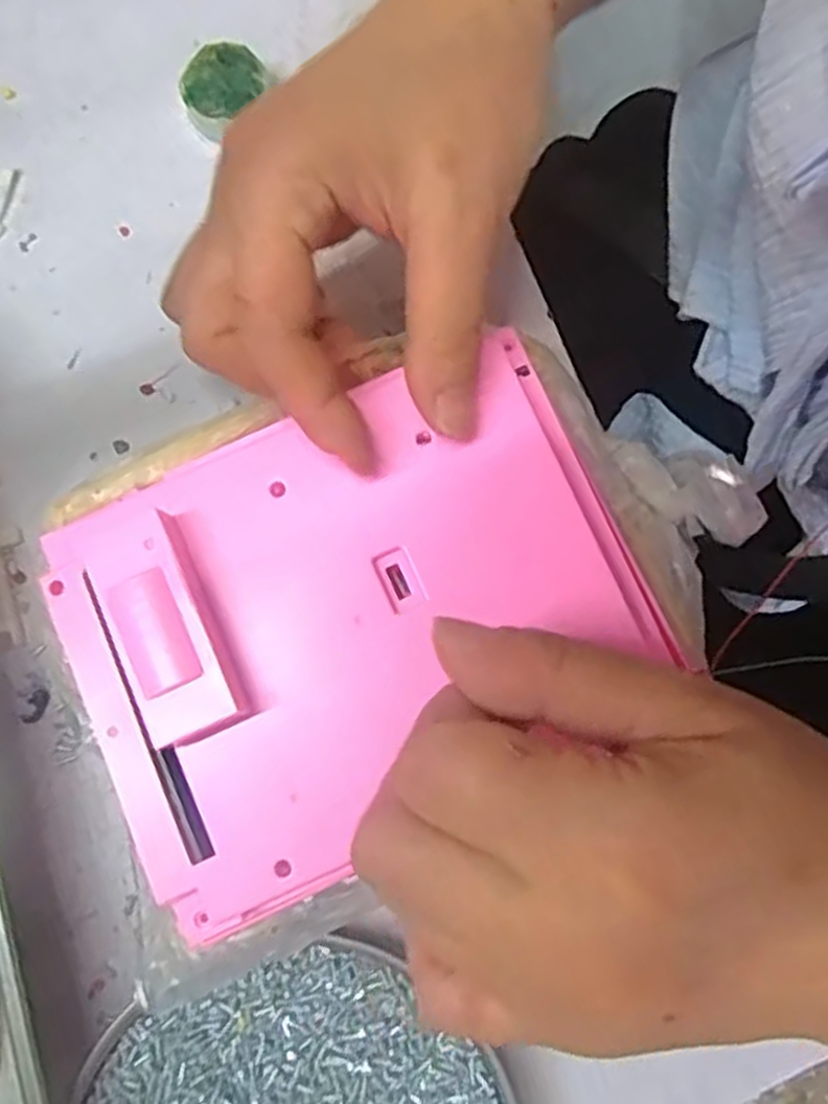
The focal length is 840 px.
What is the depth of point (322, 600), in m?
0.222
